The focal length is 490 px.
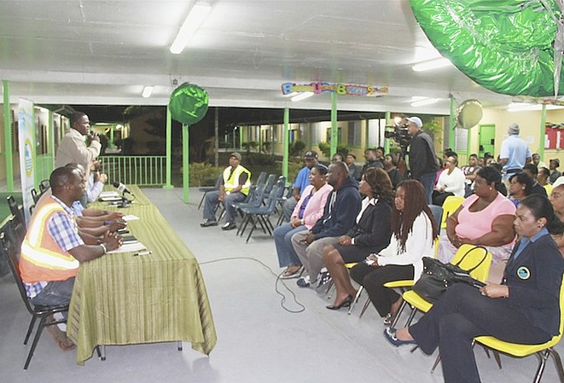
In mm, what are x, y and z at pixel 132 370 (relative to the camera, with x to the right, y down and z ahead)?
(-927, 1112, 3035)

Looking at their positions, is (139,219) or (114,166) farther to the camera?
(114,166)

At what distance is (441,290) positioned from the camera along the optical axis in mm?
3003

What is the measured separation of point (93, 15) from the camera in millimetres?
4955

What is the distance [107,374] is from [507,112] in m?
15.6

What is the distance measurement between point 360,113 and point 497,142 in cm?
467

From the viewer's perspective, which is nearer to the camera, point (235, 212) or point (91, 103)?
point (235, 212)

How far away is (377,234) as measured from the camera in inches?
158

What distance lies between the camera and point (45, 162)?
483 inches

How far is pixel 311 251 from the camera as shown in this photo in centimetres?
445

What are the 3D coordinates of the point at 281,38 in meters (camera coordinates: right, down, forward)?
(-0.01, -1.86, 5.97)

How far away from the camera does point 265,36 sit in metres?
5.84

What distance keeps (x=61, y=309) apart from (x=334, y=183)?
98.2 inches

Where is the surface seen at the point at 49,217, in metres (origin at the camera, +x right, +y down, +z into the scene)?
(-1.41, 0.16, 2.98)

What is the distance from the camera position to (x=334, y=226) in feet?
14.9

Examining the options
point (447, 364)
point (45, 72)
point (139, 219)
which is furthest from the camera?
point (45, 72)

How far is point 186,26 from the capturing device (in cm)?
524

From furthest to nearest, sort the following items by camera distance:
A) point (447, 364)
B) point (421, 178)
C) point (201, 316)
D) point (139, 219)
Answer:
point (421, 178) > point (139, 219) > point (201, 316) > point (447, 364)

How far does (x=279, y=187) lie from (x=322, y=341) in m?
4.11

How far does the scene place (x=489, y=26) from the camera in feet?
6.33

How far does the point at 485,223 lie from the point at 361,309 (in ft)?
4.07

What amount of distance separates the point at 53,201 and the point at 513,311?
9.10 ft
